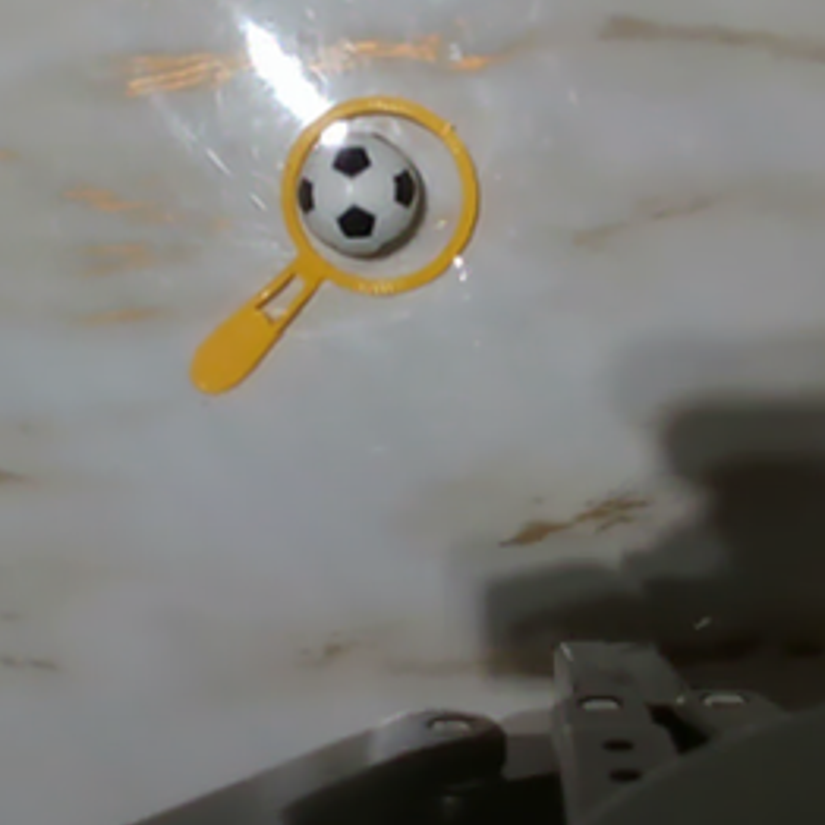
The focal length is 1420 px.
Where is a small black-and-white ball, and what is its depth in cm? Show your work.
Pixel: (357, 187)
Endpoints: (316, 152), (405, 241)
Apparent size = √((405 - 316)² + (241 - 152)²) = 126 px
Actual size ≈ 3.6 cm
Depth = focal length · actual size / apparent size = 1420 · 3.6 / 126 = 40.6 cm
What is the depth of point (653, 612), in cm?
44.1
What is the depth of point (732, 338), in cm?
43.3
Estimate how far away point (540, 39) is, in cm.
42.8
